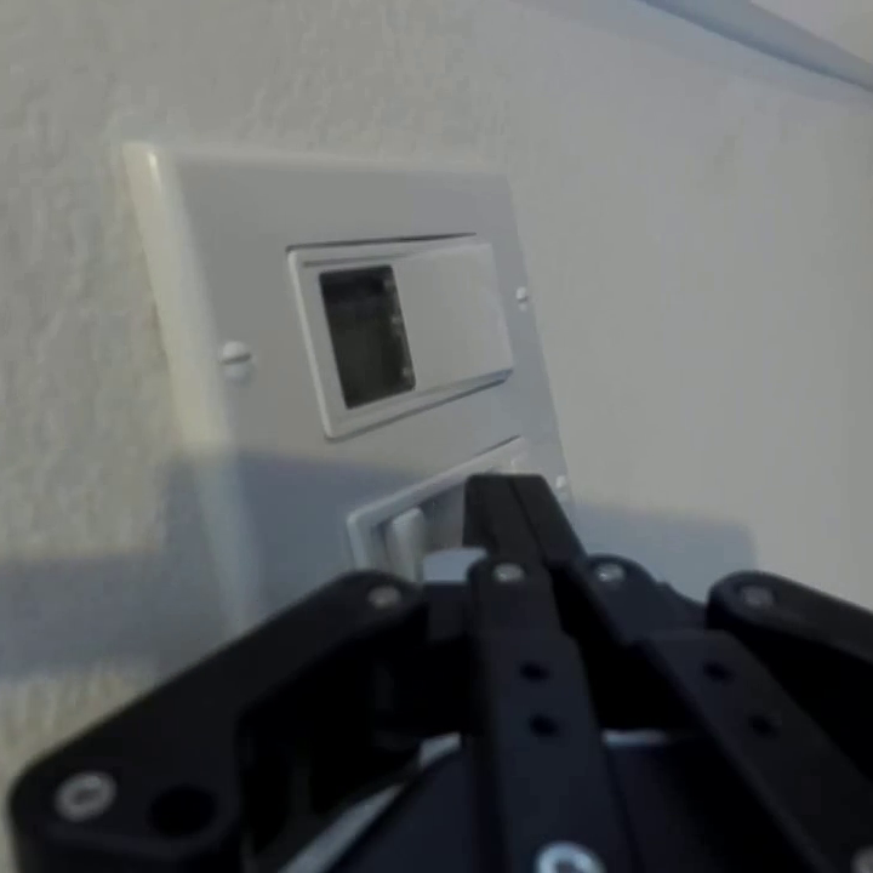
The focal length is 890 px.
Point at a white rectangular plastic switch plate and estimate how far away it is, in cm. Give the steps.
Position in the image: (312, 446)
Opposite edges: (309, 156), (389, 557)
Span in pixels = √((389 - 309)² + (557 - 156)²) = 409 px
Actual span ≈ 7.2 cm
Depth = focal length · actual span / span in pixels = 890 · 7.2 / 409 = 15.7 cm
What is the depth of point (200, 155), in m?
0.14
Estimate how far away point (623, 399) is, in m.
0.27
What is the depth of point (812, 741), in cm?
8.6
